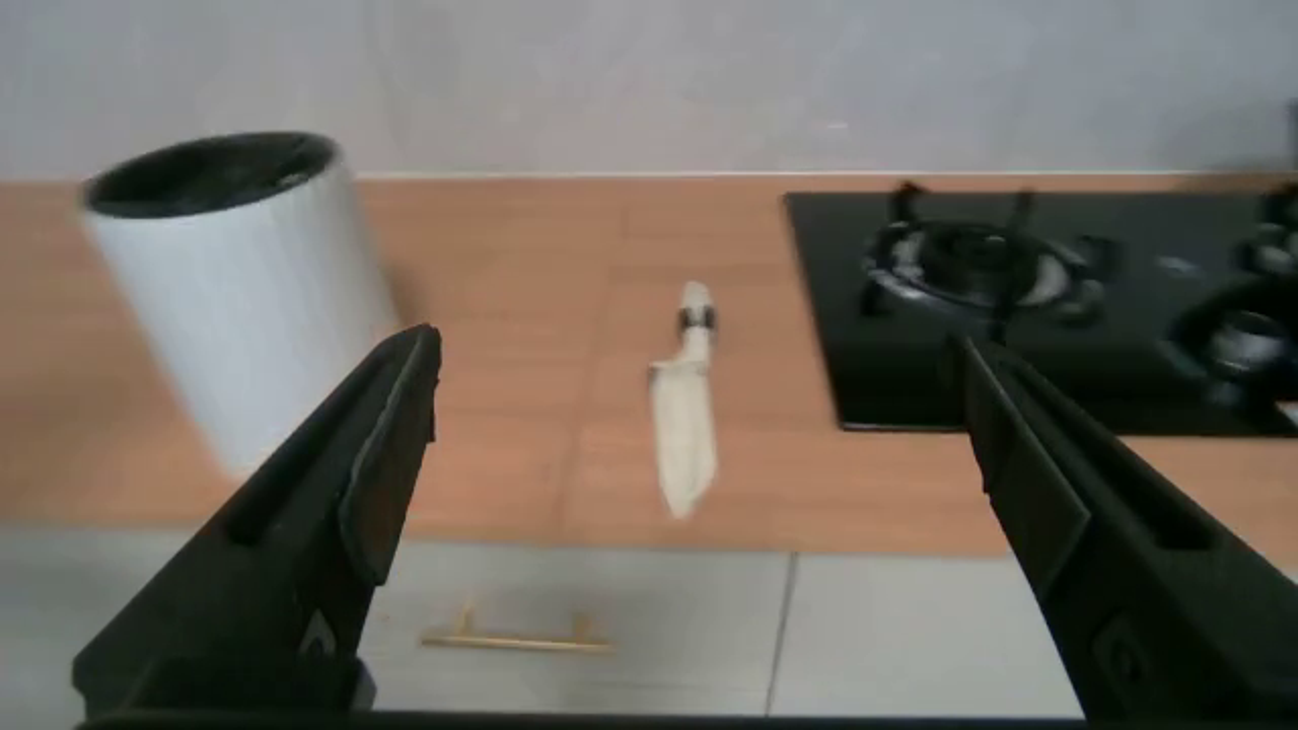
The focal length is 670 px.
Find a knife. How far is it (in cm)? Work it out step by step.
Pixel: (686, 412)
Edges: (652, 400), (710, 400)
Apparent span = 710 − 652 = 58 px
Physical span ≈ 4.5 cm
Depth = focal length × physical span / apparent span = 670 × 4.5 / 58 = 52.0 cm
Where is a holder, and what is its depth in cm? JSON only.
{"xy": [256, 284], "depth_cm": 37.8}
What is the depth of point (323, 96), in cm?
87.8
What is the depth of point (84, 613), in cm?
54.5
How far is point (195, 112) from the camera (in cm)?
90.2
